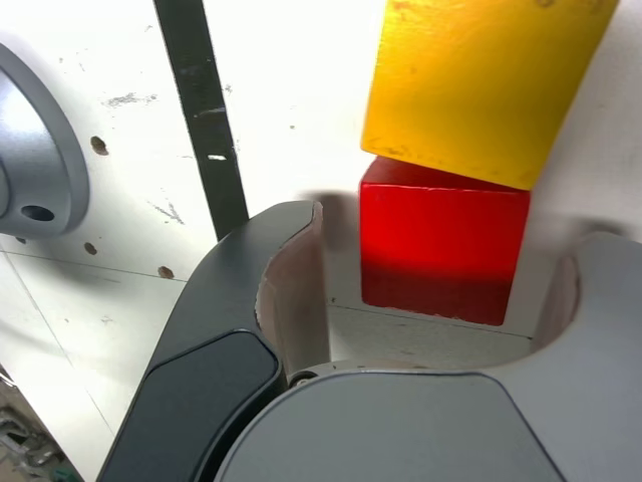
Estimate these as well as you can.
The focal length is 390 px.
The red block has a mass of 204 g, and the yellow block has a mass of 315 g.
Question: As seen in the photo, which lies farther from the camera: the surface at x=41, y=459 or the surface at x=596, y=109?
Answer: surface at x=41, y=459

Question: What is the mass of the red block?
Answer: The red block has a mass of 204 g.

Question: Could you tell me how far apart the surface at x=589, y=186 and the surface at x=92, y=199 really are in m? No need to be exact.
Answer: 0.21

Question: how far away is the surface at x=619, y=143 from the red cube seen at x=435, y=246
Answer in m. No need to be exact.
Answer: 0.06

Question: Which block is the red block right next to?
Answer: The yellow block.

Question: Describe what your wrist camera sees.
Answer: A red block sits between the fingers of your grey gripper, with a yellow block touching it just beyond. They are on a white, scuffed surface with a black strip and several small holes. A rounded grey object is at the left edge, and some clutter shows past the surface at the lower left.

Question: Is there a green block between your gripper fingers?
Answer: No, there isn't.

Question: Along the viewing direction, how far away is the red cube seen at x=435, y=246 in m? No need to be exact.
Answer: 0.10

